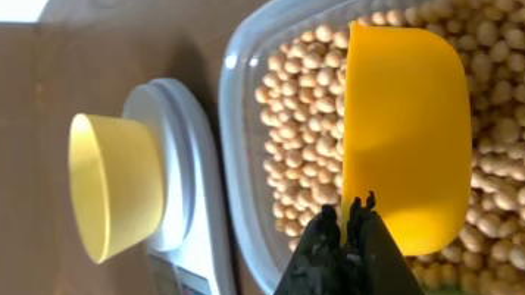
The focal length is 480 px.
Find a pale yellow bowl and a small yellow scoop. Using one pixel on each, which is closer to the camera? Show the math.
Pale yellow bowl: at (115, 163), depth ~ 34.7 cm
Small yellow scoop: at (409, 134), depth ~ 11.2 cm
Depths: 11.2 < 34.7
Answer: small yellow scoop
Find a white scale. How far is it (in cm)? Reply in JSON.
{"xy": [186, 245], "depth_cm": 38.8}
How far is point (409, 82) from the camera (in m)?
0.117
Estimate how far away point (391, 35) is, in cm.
12.6
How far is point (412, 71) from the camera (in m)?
0.119
